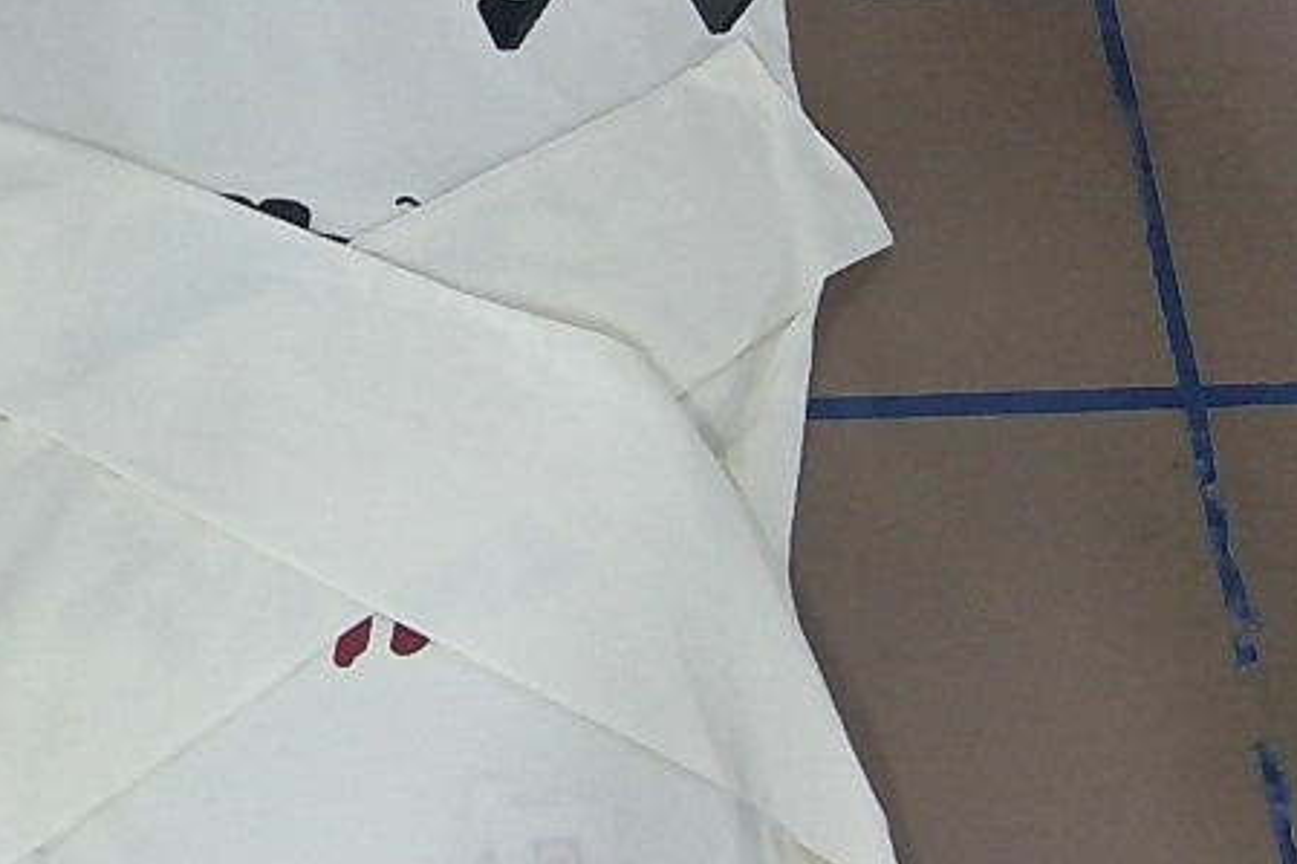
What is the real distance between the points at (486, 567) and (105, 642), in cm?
15.5
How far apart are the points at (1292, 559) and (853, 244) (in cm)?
22.1
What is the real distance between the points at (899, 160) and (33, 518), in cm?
41.1
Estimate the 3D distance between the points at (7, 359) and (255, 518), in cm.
12.6
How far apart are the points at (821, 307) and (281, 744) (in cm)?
29.5
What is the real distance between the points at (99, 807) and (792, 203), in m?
0.386
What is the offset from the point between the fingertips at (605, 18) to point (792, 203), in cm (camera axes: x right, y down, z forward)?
10.1, 6.9, 17.5
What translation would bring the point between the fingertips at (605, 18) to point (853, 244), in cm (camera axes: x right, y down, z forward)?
12.5, 8.6, 16.5
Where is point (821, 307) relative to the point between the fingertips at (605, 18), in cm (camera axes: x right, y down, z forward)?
11.1, 11.3, 16.1
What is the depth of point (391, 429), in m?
0.831
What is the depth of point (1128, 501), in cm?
84.2
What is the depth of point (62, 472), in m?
0.810
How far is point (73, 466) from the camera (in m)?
0.812
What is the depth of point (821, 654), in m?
0.799
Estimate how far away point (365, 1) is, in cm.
91.6
